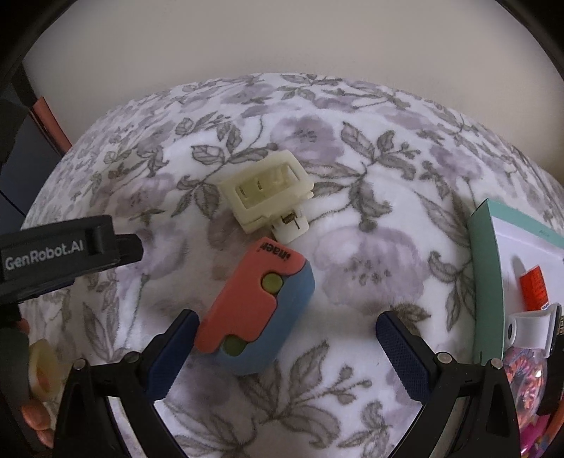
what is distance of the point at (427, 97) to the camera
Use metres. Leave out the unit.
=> 0.218
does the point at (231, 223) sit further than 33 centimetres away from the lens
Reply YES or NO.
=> NO.
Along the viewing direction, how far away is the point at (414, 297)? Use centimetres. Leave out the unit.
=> 11.2
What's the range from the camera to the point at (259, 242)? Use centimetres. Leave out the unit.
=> 11.6
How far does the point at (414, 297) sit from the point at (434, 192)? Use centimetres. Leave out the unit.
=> 9.2
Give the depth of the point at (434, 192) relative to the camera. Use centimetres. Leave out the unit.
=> 14.3
